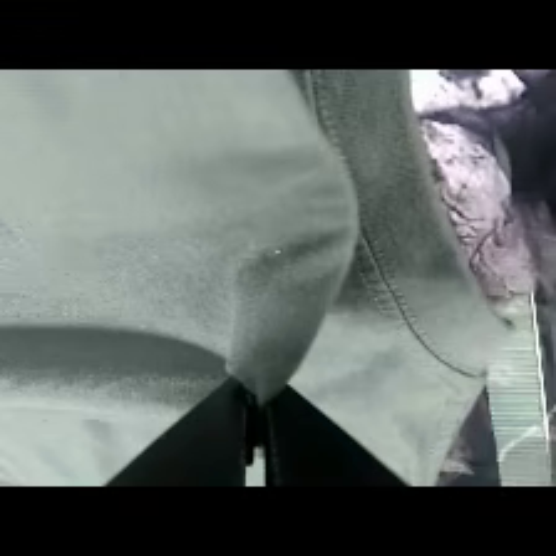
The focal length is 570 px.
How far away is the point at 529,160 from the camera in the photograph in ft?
0.541

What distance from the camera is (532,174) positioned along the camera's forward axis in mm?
168
